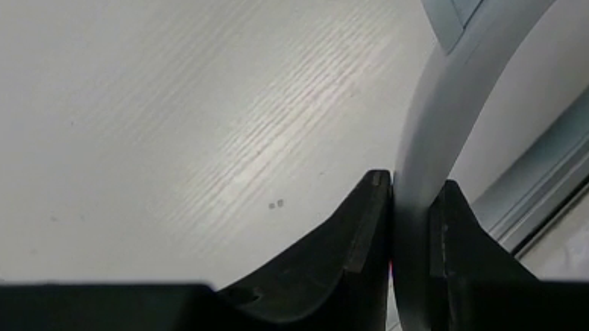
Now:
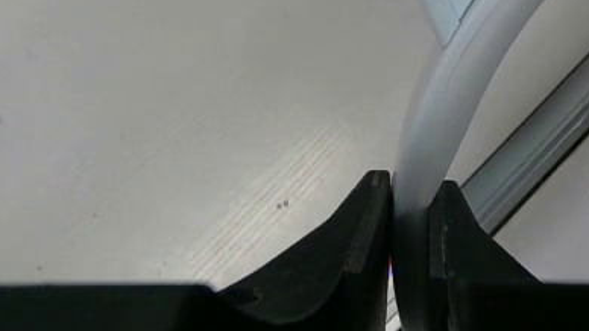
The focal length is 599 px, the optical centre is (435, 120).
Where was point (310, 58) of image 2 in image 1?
[304, 10]
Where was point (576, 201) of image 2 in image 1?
out of view
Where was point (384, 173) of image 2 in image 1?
on the gripper
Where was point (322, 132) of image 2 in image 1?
[324, 107]
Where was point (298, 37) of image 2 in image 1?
out of view
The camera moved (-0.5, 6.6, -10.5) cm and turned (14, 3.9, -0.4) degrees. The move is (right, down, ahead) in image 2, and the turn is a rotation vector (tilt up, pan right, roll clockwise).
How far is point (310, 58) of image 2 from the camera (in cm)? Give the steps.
Match in image 1: (304, 10)
Lens distortion: small
With the camera's turn undone = (304, 10) rotated by (-14, -3.9, 0.4) degrees = (263, 156)
Parallax in y = 156 - 58 = 98 px
Pixels from centre = 156 - 120 = 36 px
Depth = (focal length * move down - pixels from centre * move ahead) / parallax = (599 * 6.6 - 36 * (-10.5)) / 98 = (3953.4 - (-378)) / 98 = 4331.4 / 98 = 44.2 cm
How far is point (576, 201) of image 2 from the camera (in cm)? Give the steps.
Match in image 1: out of view, so can't triangulate
Depth ~ 44.5 cm
